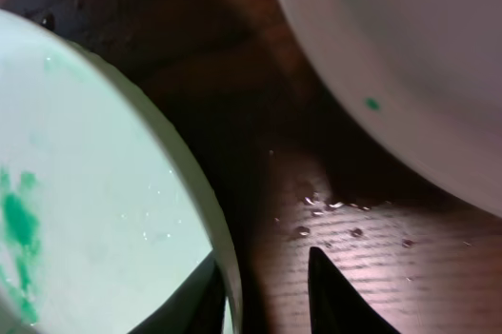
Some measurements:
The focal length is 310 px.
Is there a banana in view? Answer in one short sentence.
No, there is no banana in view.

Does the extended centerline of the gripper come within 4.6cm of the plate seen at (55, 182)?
no

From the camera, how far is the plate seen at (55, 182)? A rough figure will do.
roughly 13cm

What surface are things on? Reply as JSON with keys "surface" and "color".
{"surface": "wooden tabletop", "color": "dark brown"}

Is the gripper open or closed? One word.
Open

